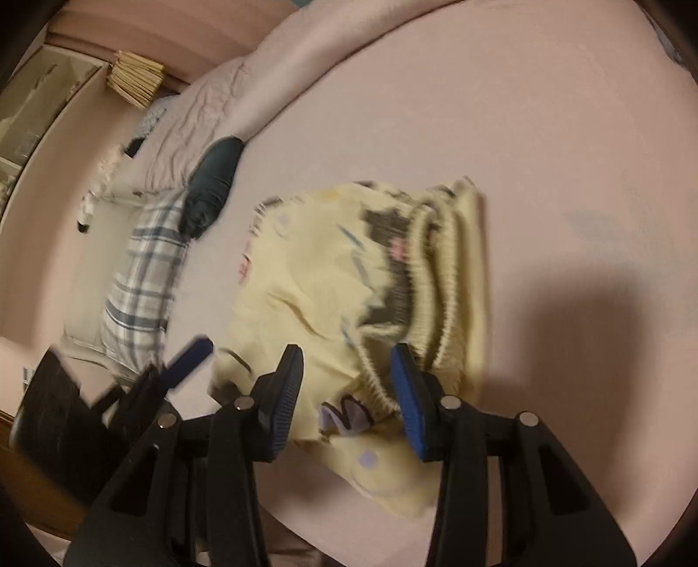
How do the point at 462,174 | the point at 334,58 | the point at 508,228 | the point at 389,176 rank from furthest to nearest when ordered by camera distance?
the point at 334,58
the point at 389,176
the point at 462,174
the point at 508,228

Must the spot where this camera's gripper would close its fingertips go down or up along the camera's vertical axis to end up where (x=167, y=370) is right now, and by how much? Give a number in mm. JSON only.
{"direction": "down", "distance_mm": 42}

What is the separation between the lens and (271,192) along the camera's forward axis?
0.35 metres

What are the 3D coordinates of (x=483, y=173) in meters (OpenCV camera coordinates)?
(0.084, -0.070, 0.144)

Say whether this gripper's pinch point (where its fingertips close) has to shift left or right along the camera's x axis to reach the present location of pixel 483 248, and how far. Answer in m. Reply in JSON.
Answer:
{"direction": "right", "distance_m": 0.072}

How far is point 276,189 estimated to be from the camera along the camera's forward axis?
34.3 centimetres

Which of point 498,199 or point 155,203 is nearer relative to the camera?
point 498,199

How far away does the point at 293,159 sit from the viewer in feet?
1.11

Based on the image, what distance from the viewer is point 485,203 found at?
13.9 centimetres

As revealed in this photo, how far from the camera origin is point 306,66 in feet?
1.18

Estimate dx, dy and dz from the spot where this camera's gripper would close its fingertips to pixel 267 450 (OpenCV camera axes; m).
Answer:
(-0.025, 0.011, -0.067)

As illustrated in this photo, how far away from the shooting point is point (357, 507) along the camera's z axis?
0.13 metres

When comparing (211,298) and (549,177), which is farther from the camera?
(211,298)

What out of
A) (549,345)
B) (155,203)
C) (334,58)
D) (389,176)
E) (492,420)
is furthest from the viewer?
(155,203)

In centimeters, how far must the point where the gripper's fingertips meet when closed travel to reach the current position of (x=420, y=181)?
12.9

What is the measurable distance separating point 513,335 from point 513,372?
0.02 m

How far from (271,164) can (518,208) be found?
0.39 m

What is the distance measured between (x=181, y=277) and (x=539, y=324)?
2.550ft

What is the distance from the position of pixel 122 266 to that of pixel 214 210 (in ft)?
1.69

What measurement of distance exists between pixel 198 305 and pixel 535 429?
0.52 m

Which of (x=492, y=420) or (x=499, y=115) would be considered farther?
(x=499, y=115)

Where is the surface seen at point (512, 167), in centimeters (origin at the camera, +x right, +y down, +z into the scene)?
(9.9, -7.2, 13.1)

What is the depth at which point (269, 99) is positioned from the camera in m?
0.44

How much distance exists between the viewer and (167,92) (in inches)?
40.80

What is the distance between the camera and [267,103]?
44.9 centimetres

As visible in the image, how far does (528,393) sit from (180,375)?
0.852 feet

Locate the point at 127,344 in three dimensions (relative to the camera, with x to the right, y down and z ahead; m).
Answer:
(-0.696, 0.188, 0.589)
